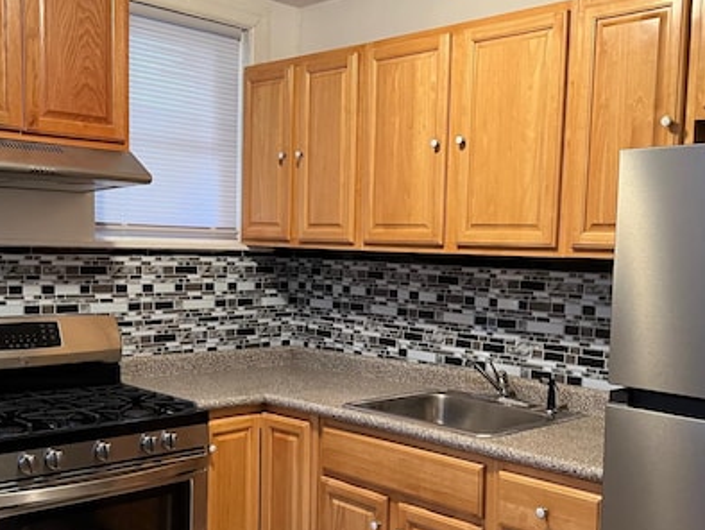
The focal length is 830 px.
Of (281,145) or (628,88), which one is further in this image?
(281,145)

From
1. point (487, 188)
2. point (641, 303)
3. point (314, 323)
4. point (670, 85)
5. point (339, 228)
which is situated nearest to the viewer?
point (641, 303)

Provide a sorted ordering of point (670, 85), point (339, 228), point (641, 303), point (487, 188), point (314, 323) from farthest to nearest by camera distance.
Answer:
point (314, 323)
point (339, 228)
point (487, 188)
point (670, 85)
point (641, 303)

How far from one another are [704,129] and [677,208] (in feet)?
1.91

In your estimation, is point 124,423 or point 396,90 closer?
point 124,423

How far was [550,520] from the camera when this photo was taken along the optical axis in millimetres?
2076

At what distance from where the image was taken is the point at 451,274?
122 inches

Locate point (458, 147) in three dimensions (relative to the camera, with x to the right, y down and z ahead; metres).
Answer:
(0.35, -0.38, 2.69)

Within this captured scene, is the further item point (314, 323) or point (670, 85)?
point (314, 323)

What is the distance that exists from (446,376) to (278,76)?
4.49 feet

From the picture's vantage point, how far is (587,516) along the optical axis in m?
1.99

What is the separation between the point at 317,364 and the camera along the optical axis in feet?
11.9

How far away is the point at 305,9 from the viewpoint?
3.75 metres

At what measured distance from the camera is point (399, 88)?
114 inches

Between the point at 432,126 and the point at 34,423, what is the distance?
5.05ft

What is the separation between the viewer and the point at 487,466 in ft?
7.37

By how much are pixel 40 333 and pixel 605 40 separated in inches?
79.5

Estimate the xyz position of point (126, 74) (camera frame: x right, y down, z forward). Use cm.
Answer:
(-74, -62, 278)

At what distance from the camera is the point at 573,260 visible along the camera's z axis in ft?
8.74

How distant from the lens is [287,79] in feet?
10.9

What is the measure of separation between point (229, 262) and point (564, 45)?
67.9 inches

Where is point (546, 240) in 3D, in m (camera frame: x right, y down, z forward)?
(0.58, -0.07, 2.44)

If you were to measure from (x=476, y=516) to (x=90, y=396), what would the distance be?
52.2 inches
